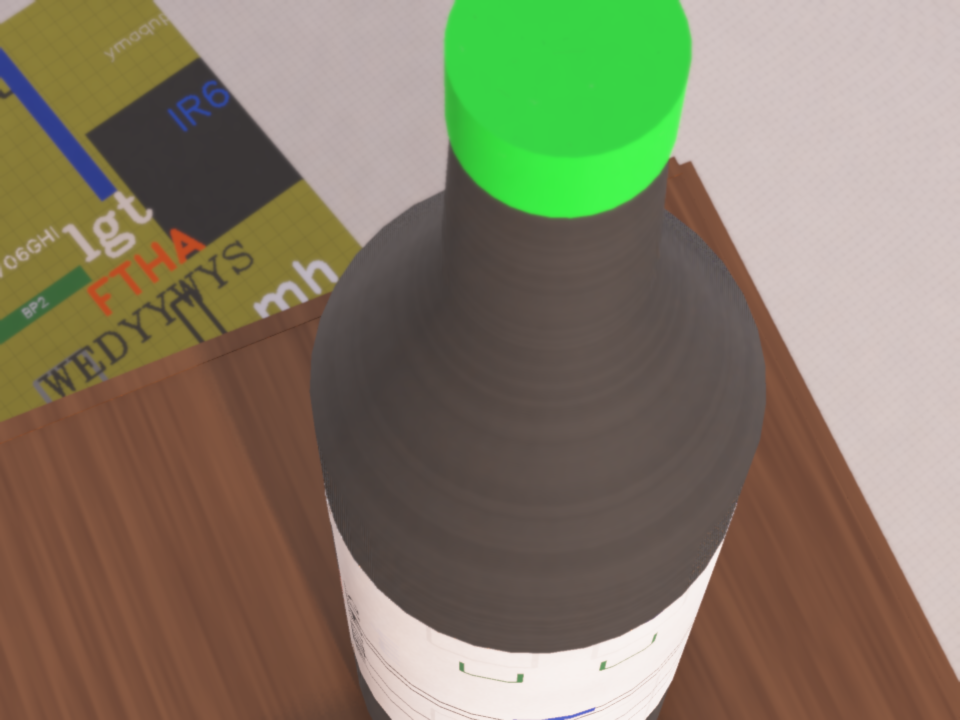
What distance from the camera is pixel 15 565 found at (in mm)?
571

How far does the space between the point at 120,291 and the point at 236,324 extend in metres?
0.065

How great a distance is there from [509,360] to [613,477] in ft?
0.102

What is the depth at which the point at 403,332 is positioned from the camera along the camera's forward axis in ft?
1.163

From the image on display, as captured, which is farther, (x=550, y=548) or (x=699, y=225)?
(x=699, y=225)

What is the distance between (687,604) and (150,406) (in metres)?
0.199

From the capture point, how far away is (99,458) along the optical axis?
58.1cm

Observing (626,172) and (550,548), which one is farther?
(550,548)

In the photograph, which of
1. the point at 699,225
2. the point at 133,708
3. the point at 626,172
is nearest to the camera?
the point at 626,172

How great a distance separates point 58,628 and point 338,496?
0.196 m

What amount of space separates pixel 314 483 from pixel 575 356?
0.249 meters

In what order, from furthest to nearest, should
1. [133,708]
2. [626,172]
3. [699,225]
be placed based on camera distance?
[699,225] → [133,708] → [626,172]

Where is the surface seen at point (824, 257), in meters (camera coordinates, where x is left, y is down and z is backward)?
(-0.326, -0.097, -2.220)

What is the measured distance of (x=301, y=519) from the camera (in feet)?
1.888

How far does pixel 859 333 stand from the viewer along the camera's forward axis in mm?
2193

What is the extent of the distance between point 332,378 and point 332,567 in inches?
7.77

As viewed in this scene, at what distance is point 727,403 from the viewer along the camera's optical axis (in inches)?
14.66

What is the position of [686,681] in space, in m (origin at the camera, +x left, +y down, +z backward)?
(-0.049, 0.077, -0.562)

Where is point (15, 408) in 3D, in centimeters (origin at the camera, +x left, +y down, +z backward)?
(24.3, 2.5, -122.8)

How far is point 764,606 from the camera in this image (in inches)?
22.38

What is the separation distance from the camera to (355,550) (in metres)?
0.408

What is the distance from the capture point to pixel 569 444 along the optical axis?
0.351m
